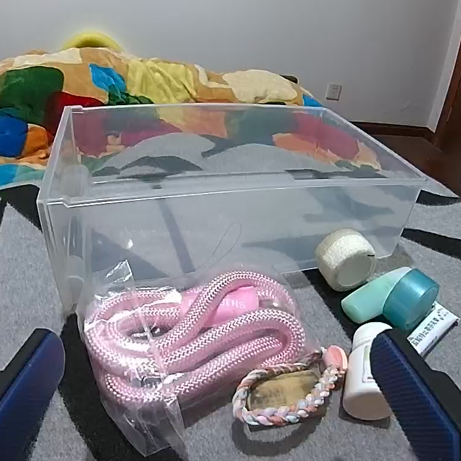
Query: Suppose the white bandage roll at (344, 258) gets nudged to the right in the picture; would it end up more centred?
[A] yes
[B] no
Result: B
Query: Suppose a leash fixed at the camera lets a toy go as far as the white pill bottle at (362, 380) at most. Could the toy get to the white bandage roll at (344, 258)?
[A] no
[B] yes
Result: A
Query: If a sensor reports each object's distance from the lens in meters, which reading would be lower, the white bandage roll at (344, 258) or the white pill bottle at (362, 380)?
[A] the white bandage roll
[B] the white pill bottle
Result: B
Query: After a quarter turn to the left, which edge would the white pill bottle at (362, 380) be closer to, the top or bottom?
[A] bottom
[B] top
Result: B
